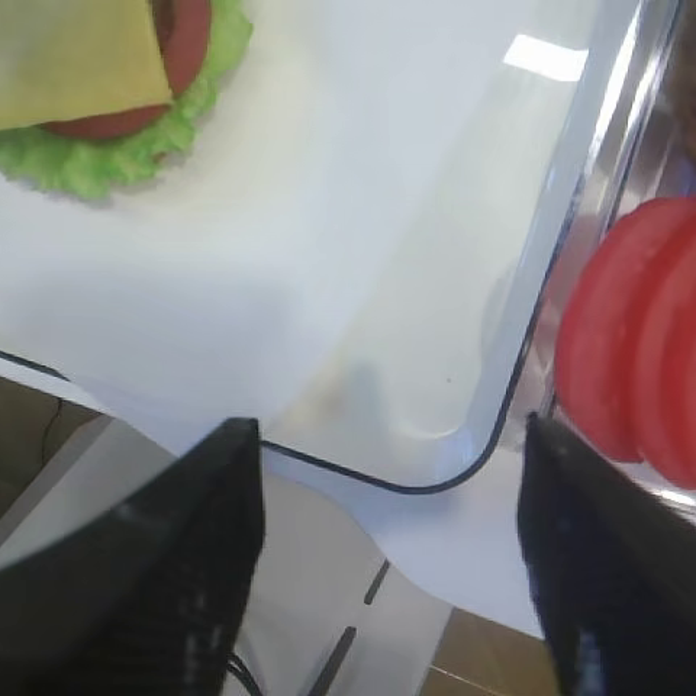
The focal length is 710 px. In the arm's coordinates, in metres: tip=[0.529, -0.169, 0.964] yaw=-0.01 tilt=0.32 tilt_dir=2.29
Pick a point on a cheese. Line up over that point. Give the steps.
Cheese: at (9, 64)
Where the gripper would land: (467, 346)
Gap right in the picture ~ -0.133 m
Gap up in the picture ~ 0.088 m
Picture right, in the arm's axes = (cos(yaw), sin(yaw)) = (cos(-0.01), sin(-0.01)) = (1.000, -0.010)
Picture up, in the arm's axes = (-sin(yaw), cos(yaw)) = (0.010, 1.000)
Move = gap right * picture right + gap up * picture up = -0.133 * (1.000, -0.010) + 0.088 * (0.010, 1.000) = (-0.132, 0.089) m
New position = tip + move = (0.529, -0.169) + (-0.132, 0.089) = (0.397, -0.080) m
Distance to move = sqrt((-0.132)**2 + 0.089**2) = 0.159 m
Lined up to begin with (within 0.02 m)? 0.159 >= 0.02, so no
